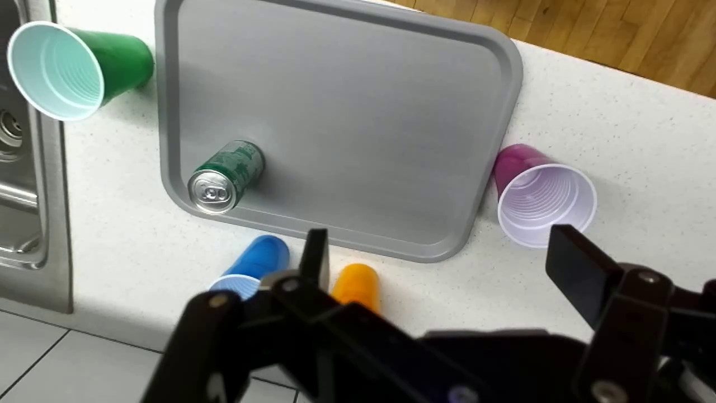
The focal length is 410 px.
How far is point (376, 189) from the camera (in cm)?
53.4
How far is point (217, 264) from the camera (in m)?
0.615
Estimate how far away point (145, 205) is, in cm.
58.2
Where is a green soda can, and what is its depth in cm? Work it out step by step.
Pixel: (231, 173)
Endpoints: (209, 159), (243, 193)
Size in the image = √((243 - 209)² + (193 - 159)²) = 48 px
Actual size ≈ 5.2 cm
Depth = focal length × actual size / size in the image = 410 × 5.2 / 48 = 44.4 cm
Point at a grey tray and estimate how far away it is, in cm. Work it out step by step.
Pixel: (342, 123)
Endpoints: (155, 83), (496, 153)
Size in the image = √((496 - 155)² + (153 - 83)²) = 348 px
Actual size ≈ 41.5 cm
Depth = focal length × actual size / size in the image = 410 × 41.5 / 348 = 48.9 cm
